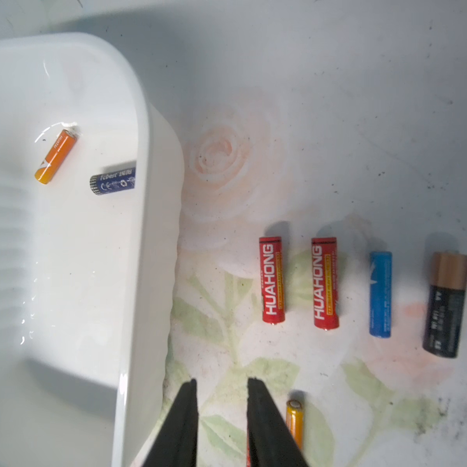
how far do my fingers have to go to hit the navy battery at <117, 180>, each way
left 0.069 metres, up 0.040 metres, forward 0.120 metres
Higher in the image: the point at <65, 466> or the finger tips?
the finger tips
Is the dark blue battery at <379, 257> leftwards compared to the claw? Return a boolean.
false
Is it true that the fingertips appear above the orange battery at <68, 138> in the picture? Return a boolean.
false
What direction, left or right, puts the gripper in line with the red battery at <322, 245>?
right
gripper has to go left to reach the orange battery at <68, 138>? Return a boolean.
true
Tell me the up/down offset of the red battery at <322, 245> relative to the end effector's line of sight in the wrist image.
up 0.021 metres
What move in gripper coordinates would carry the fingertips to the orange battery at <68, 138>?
left 0.111 metres, up 0.063 metres, forward 0.144 metres
